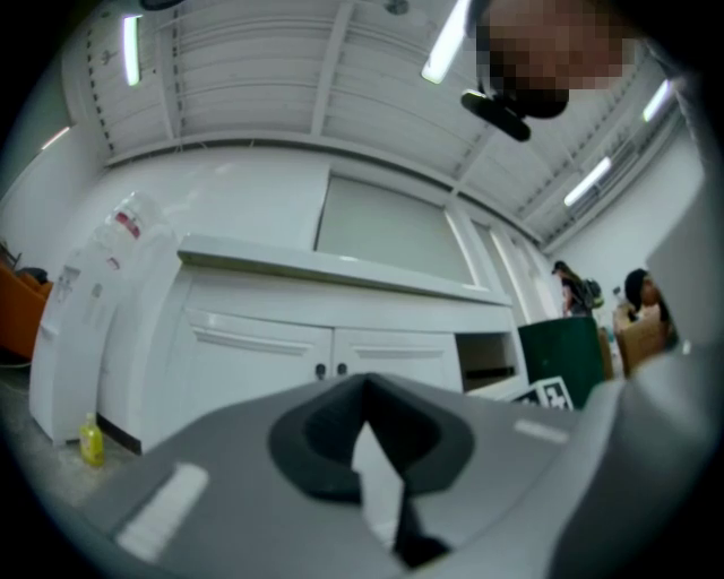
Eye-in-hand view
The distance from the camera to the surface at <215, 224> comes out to 0.87 m.
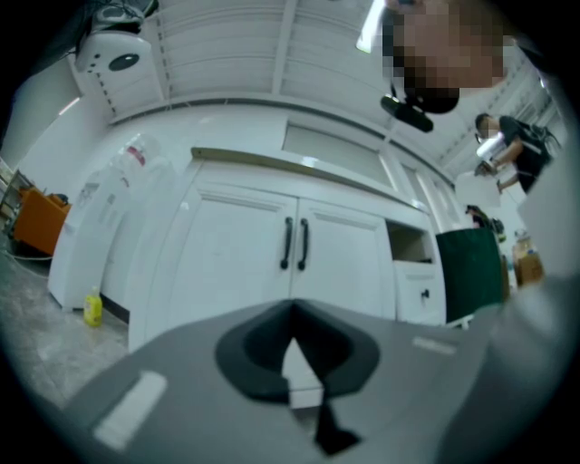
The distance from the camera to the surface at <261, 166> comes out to 0.38 m.
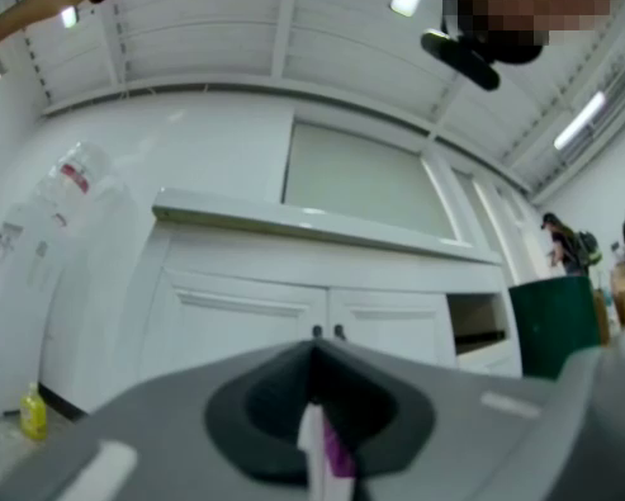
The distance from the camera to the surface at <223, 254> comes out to 0.32 m.
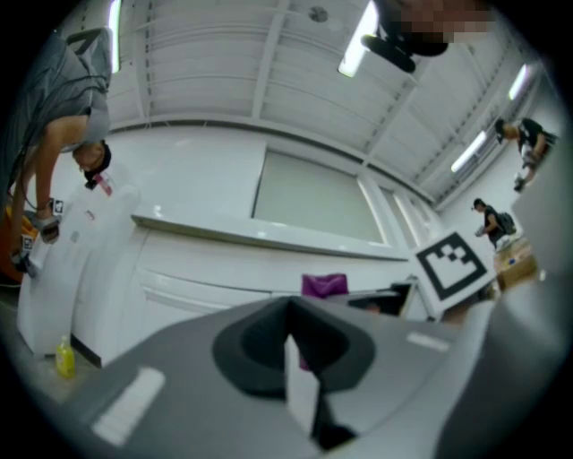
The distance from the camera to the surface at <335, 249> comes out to 0.32 m.
